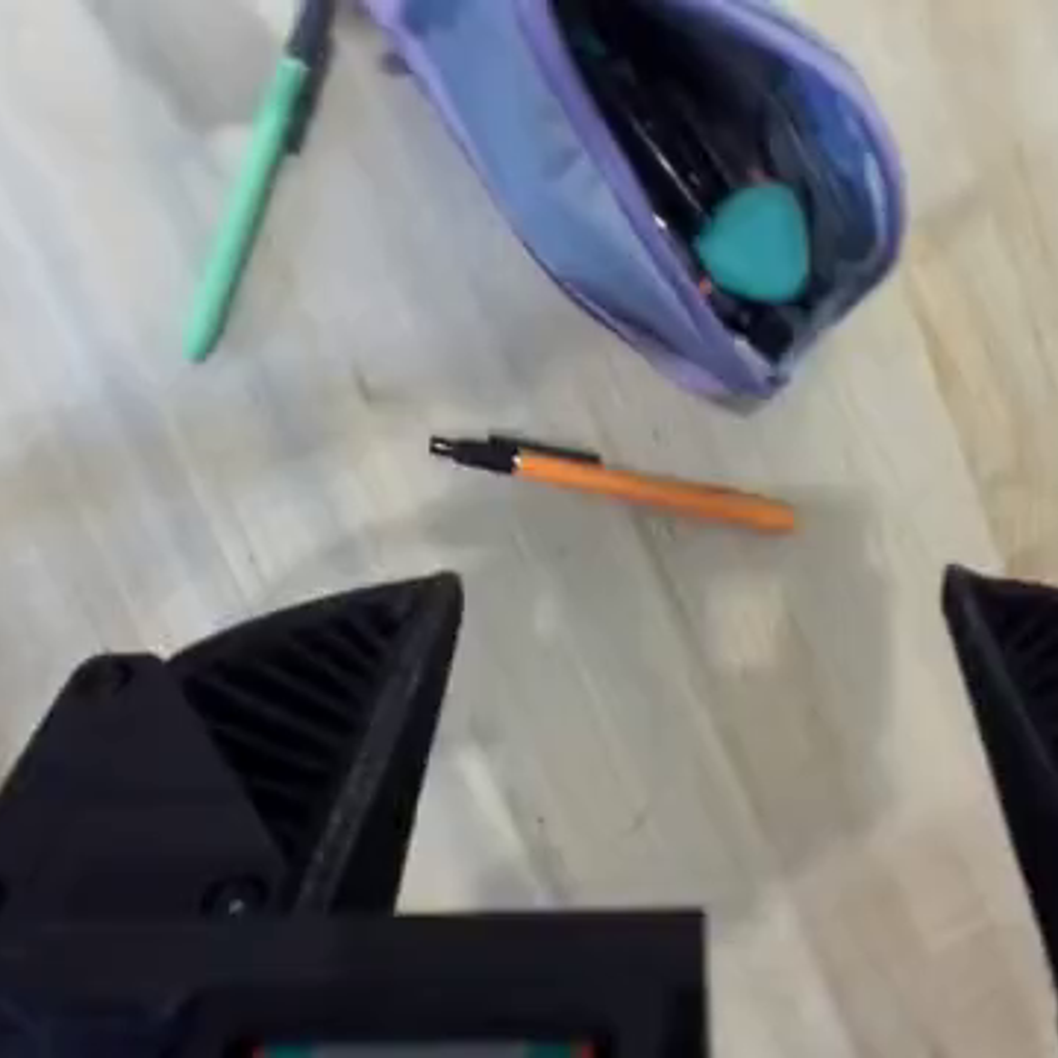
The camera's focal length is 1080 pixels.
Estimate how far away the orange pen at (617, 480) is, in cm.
41.5
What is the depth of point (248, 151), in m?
0.390
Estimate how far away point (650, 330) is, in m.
0.374
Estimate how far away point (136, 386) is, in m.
0.392
